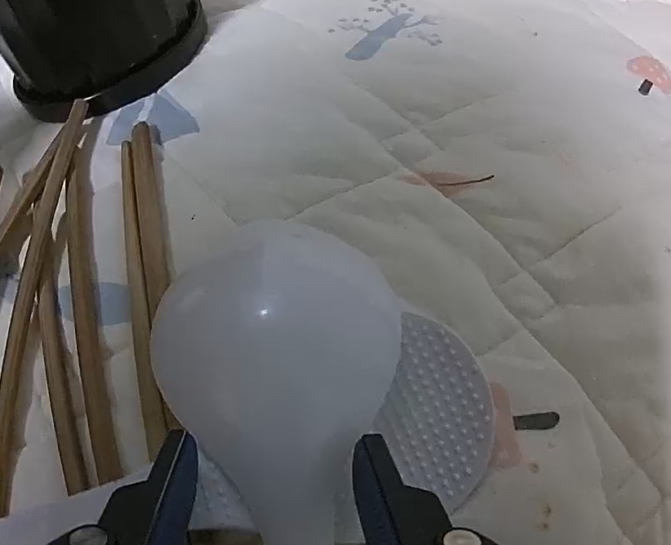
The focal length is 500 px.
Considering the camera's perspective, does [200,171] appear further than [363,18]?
No

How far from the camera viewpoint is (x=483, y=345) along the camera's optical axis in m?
0.149

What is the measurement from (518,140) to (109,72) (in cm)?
18.3

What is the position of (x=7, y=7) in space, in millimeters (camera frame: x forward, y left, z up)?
(157, 133, 117)

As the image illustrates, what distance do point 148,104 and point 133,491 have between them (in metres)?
0.187

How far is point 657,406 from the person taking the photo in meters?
0.133

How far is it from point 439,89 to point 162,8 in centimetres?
13.3

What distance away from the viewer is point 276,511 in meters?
0.121

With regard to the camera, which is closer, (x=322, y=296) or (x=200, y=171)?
(x=322, y=296)

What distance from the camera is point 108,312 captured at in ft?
0.535

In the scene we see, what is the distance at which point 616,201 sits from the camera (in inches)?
6.76

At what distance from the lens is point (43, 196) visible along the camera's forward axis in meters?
0.183

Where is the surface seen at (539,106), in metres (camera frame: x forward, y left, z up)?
(0.197, -0.090, 0.072)

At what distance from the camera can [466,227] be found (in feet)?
0.559

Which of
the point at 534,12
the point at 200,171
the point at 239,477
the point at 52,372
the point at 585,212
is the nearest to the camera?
the point at 239,477

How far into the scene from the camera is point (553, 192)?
175 millimetres

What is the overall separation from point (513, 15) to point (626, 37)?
0.213 feet

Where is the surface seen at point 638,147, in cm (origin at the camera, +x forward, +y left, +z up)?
(18.4, -13.2, 5.6)

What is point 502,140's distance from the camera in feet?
0.618

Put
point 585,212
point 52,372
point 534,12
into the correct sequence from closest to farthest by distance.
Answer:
1. point 52,372
2. point 585,212
3. point 534,12

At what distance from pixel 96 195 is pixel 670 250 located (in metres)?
0.230

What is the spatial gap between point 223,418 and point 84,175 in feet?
0.441

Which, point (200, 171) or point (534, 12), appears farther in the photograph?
point (534, 12)
